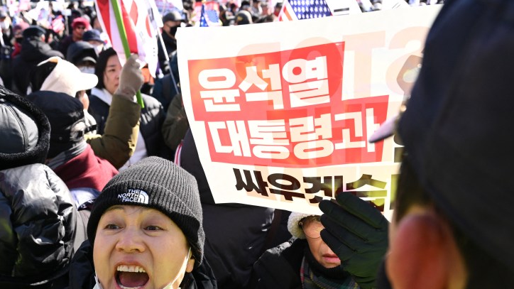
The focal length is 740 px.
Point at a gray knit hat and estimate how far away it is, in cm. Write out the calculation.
Location: (156, 195)
Opposite edges: (106, 183), (201, 211)
Size in the image = sqrt((201 - 106)**2 + (211 - 183)**2) = 99 px
True size ~ 21.3 cm
Distance = focal length * true size / size in the image = 740 * 21.3 / 99 = 159.2 cm
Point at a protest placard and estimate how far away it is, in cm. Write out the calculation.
Location: (302, 104)
Opposite edges: (194, 135), (414, 72)
Size in the image = sqrt((414 - 194)**2 + (135 - 72)**2) = 229 px
True size ~ 45.9 cm
Distance = focal length * true size / size in the image = 740 * 45.9 / 229 = 148.3 cm
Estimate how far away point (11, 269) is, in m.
1.71
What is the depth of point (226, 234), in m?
2.14
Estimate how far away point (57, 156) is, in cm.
237.4
